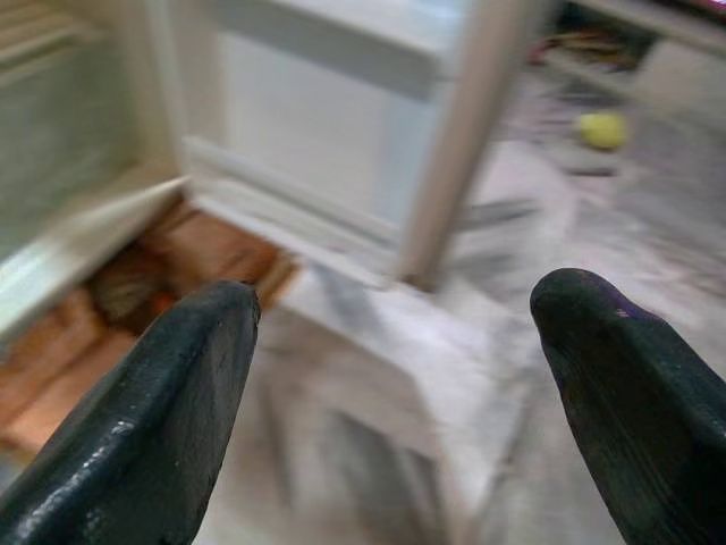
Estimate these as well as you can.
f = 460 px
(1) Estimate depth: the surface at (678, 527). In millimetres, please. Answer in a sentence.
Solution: It's about 64 mm away.
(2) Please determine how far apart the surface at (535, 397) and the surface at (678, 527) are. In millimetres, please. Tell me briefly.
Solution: About 964 mm, straight-line.
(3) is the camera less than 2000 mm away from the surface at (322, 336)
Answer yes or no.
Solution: yes
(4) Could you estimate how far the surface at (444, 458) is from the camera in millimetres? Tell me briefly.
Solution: 849 mm.
